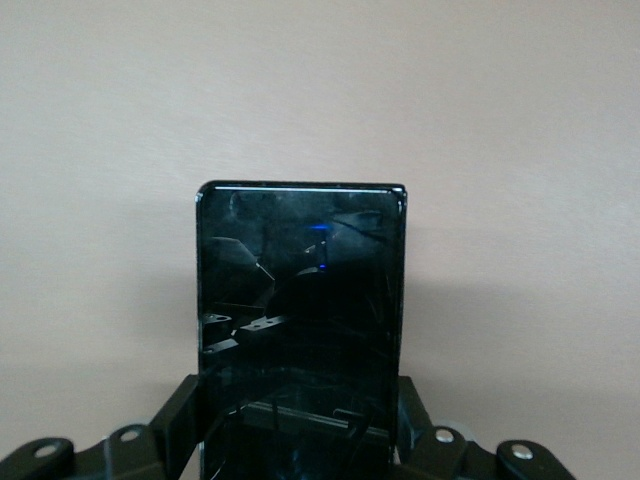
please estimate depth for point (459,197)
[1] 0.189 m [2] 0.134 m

1

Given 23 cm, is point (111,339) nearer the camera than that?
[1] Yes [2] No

1

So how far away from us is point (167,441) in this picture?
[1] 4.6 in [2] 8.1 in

1

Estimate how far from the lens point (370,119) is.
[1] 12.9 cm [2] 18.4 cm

2

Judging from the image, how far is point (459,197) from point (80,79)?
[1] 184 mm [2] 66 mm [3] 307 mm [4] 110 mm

1

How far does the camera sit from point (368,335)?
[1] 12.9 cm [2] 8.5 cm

1

